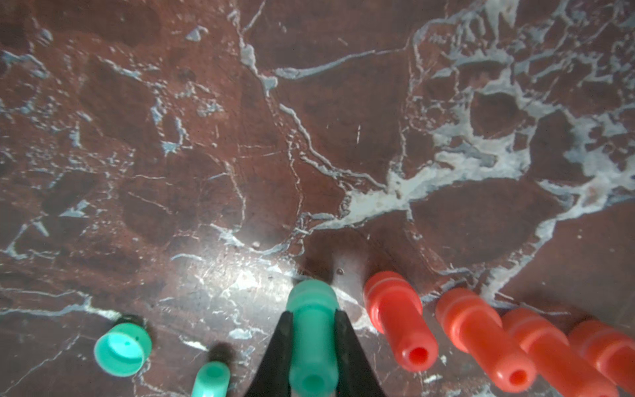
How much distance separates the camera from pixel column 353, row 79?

Roughly 104 mm

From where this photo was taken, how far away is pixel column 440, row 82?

Roughly 104 mm

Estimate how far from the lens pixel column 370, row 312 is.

Roughly 109 mm

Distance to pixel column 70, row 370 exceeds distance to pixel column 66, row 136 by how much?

Roughly 26 mm

